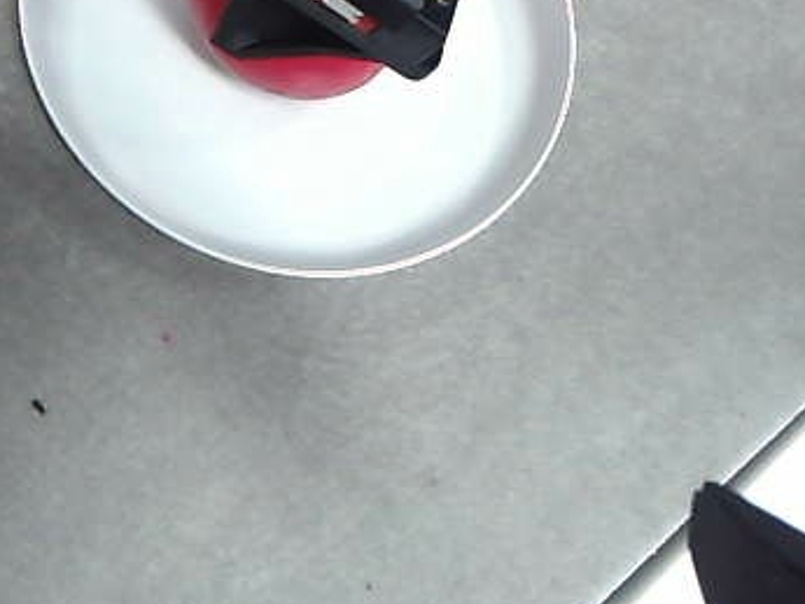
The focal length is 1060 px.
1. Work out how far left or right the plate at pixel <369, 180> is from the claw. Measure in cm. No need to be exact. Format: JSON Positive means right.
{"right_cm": 2}
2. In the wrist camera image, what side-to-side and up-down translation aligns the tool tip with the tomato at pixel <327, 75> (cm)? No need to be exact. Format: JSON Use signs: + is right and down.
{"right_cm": 1, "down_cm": -1}
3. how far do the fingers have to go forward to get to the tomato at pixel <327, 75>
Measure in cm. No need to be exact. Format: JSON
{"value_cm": 23}
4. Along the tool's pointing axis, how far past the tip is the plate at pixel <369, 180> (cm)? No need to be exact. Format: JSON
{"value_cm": 24}
